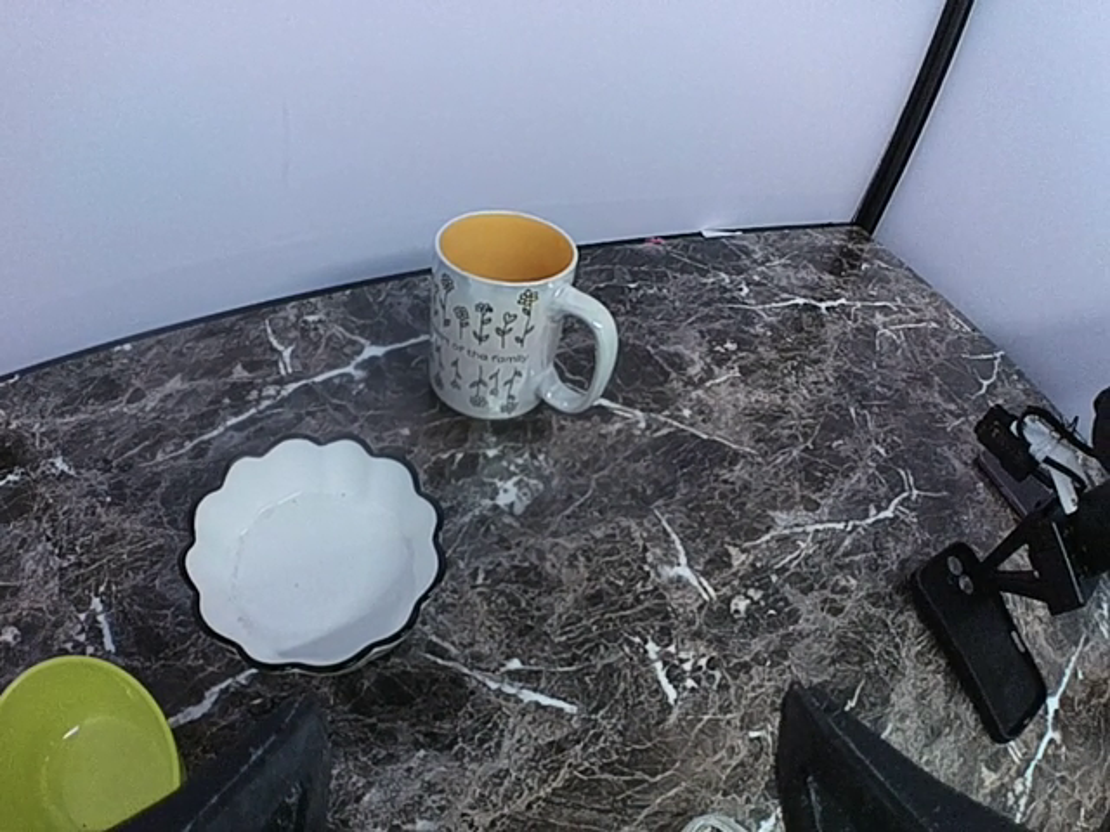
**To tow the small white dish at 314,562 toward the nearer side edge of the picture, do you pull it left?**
yes

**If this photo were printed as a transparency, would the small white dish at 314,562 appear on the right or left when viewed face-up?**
left

